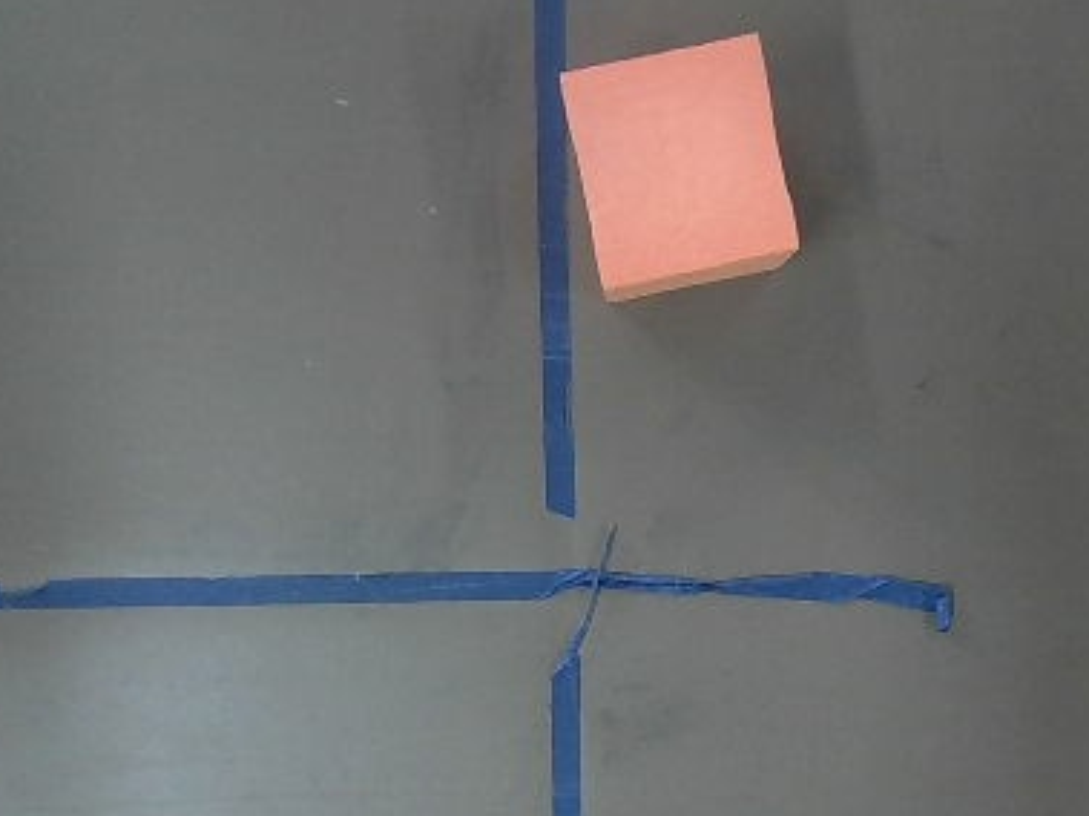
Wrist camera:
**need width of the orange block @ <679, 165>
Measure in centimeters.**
5.9 cm

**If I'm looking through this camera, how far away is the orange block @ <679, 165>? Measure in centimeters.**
39.0 cm

